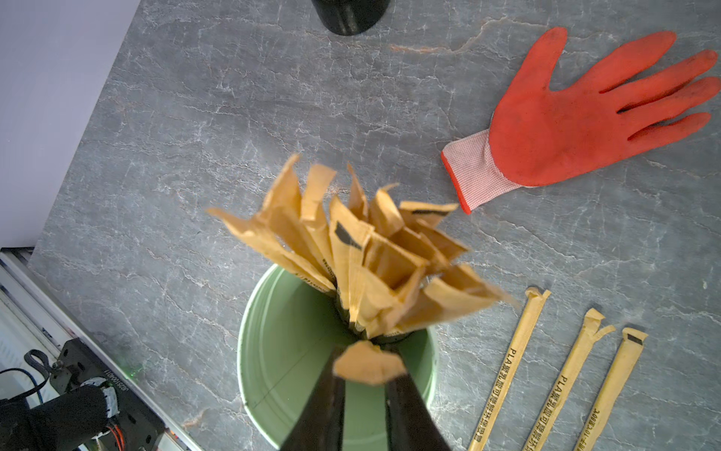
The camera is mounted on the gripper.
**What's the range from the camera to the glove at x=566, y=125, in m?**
~0.235 meters

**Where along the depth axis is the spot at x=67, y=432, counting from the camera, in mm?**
~287 millimeters

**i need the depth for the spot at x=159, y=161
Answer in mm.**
~357 millimeters

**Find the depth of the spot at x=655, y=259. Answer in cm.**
~22.3 centimeters

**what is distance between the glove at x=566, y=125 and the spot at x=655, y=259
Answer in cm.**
~13.5 centimeters

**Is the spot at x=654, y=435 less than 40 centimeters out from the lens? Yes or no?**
yes

